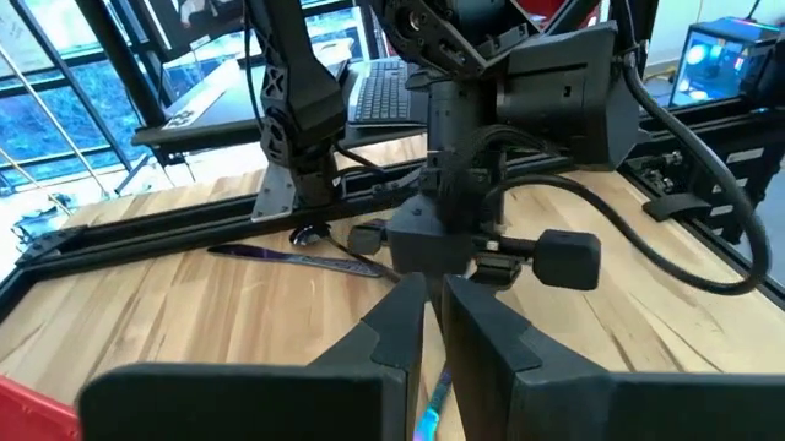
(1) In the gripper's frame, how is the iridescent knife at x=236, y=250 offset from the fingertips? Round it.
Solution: Move 20 centimetres to the left, 13 centimetres down and 33 centimetres forward.
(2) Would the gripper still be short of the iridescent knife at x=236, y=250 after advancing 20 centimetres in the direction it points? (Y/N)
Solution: Y
